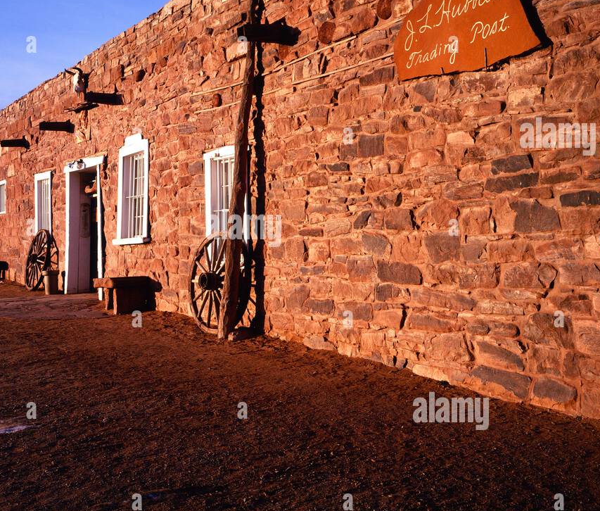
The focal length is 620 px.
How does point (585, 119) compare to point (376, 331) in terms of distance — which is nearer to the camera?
point (585, 119)

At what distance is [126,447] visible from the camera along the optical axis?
3.75 metres

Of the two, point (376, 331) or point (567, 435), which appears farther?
point (376, 331)

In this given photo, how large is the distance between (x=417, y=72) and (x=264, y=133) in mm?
2302

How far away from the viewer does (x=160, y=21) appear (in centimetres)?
933

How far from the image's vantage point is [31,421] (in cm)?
415

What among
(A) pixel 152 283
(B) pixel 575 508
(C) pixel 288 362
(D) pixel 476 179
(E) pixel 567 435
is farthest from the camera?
(A) pixel 152 283

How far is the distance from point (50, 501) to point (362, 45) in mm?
4891

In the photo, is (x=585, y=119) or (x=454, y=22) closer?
(x=585, y=119)

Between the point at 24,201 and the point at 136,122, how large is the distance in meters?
5.51

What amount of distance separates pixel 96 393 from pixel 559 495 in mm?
3415

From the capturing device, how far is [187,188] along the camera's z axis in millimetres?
8555

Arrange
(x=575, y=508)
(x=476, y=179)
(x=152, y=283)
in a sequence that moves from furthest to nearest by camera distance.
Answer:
1. (x=152, y=283)
2. (x=476, y=179)
3. (x=575, y=508)

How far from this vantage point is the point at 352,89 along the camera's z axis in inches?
242

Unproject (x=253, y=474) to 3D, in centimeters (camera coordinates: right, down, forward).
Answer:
(-26, 122, 342)

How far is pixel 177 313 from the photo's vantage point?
28.6 feet

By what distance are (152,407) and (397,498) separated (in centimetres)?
214

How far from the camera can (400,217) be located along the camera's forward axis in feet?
18.2

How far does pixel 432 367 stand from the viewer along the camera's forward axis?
5241mm

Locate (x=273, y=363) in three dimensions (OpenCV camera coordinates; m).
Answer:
(-0.27, 1.06, 6.06)

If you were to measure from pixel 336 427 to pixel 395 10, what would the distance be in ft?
12.5

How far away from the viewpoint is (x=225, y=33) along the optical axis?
7908 millimetres

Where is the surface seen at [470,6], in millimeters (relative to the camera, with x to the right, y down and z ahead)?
(1355, -1989, 5099)
